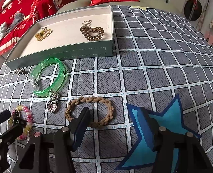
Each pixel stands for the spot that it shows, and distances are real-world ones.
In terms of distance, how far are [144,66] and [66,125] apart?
0.487ft

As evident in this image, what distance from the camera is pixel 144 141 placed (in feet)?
0.342

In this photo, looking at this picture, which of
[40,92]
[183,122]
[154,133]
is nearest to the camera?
[154,133]

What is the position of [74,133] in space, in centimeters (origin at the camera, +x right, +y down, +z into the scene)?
(-2.7, 3.9, 7.4)

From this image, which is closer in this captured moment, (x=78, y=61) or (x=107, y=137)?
(x=107, y=137)

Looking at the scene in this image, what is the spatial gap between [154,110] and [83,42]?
0.143 m

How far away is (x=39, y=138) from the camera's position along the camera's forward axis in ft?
0.198

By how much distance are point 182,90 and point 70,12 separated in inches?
14.74

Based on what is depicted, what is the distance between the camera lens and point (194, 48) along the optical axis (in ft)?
0.585

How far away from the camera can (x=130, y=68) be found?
15.5cm

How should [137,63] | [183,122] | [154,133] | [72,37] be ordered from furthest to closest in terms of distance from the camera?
[72,37], [137,63], [183,122], [154,133]

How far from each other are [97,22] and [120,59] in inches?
6.20

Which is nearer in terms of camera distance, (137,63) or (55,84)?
(55,84)

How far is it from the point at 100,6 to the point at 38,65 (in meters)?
0.250

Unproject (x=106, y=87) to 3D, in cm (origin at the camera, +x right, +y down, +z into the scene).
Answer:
(0.0, 0.2, 14.2)

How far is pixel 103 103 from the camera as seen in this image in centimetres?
13.2

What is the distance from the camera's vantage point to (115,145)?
10.5 cm

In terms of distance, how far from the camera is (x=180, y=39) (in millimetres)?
192

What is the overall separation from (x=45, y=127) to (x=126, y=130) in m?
0.115

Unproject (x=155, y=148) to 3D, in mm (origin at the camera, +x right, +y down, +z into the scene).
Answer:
(36, 48, 60)

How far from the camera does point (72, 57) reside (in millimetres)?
171

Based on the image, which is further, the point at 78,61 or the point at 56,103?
the point at 78,61

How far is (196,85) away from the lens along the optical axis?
130 millimetres
